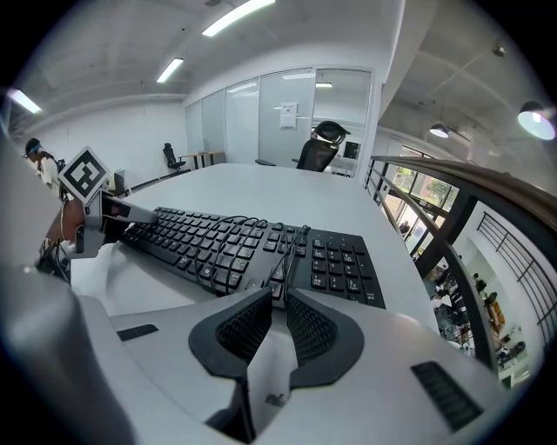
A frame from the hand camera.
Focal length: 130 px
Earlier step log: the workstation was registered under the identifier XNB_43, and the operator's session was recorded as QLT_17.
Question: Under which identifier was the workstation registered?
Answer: The workstation was registered under the identifier XNB_43.

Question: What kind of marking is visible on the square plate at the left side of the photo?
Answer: A black-and-white fiducial marker pattern

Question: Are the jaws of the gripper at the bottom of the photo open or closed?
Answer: The jaws of the gripper are open, with a gap between them.

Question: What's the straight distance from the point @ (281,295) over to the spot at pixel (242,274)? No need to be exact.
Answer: ~5 centimeters.

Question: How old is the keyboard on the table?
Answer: The age of the keyboard cannot be determined from the photo.

